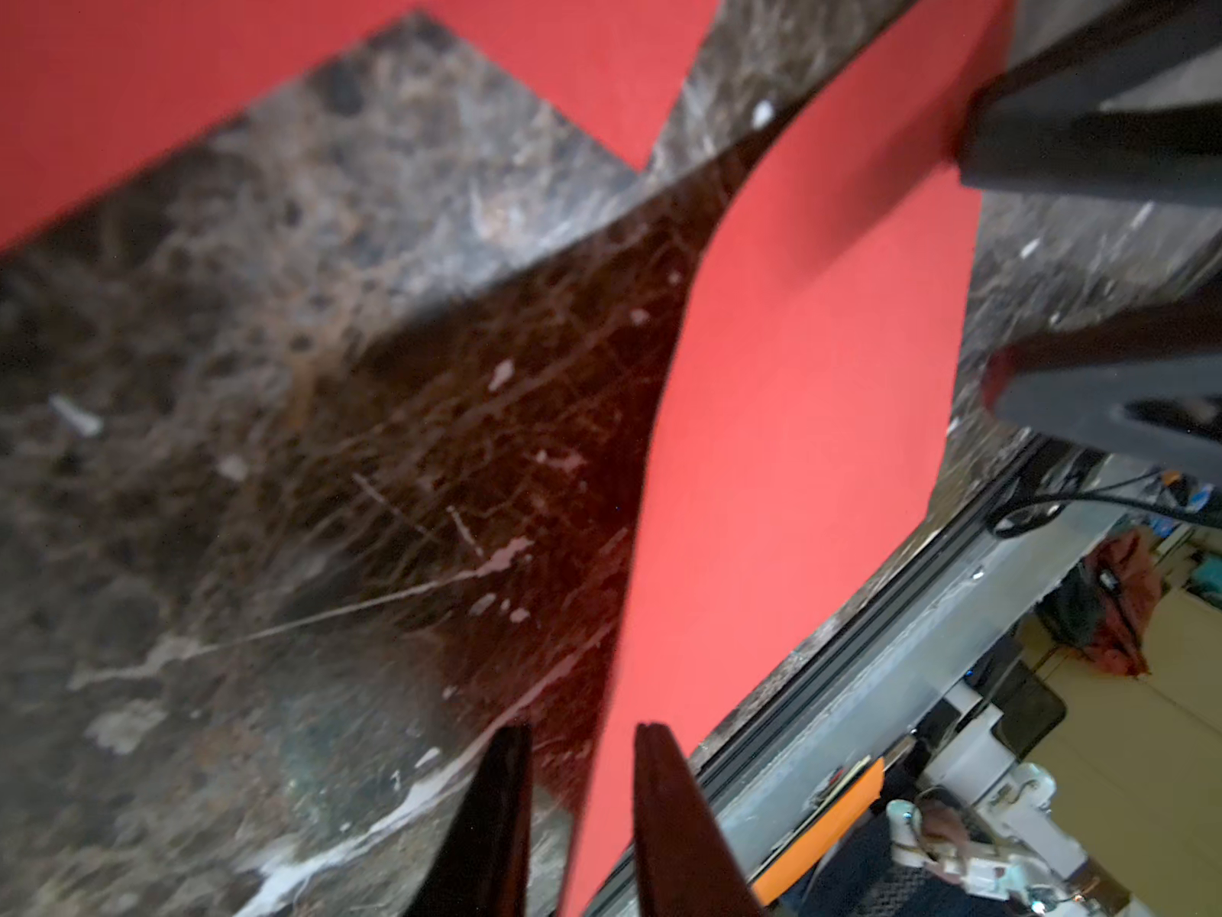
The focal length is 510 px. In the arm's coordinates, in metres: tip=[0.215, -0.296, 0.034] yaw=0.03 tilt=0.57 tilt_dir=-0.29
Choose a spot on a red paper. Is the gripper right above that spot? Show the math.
Red paper: pixel (18, 103)
Spot straight below the gripper: (528, 654)
Offset right in the picture ≈ -0.036 m
Offset up in the picture ≈ 0.094 m
Picture right, in the arm's axes = (cos(yaw), sin(yaw)) = (cos(0.03), sin(0.03)) = (1.000, 0.030)
Picture up, in the arm's axes = (-sin(yaw), cos(yaw)) = (-0.030, 1.000)
Move = offset right × picture right + offset up × picture up = -0.036 × (1.000, 0.030) + 0.094 × (-0.030, 1.000) = (-0.039, 0.093) m
Target = tip + move = (0.215, -0.296) + (-0.039, 0.093) = (0.176, -0.203) m
Distance to move = √((-0.039)² + 0.093²) = 0.101 m
Lined up (within 0.02 m)? 0.101 ≥ 0.02, so no
